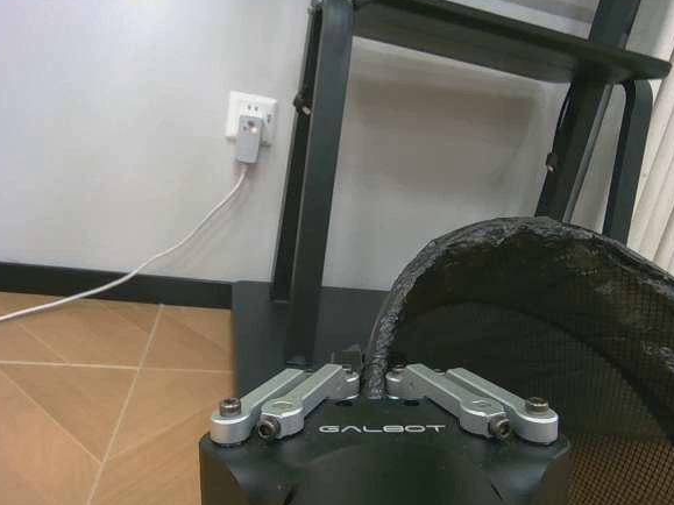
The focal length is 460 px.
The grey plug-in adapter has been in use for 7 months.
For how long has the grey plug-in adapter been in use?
7 months
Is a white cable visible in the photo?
Yes, it is.
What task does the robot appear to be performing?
Gripping a black mesh bin by its rim
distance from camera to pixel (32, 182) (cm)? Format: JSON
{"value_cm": 82.0}
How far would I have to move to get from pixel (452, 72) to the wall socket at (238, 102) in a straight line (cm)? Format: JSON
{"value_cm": 41.4}
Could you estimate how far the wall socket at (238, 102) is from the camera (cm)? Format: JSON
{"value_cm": 83.3}
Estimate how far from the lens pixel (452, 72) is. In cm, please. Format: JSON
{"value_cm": 88.6}
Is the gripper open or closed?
The gripper appears to be closed, or nearly so, on the rim of the black bin.
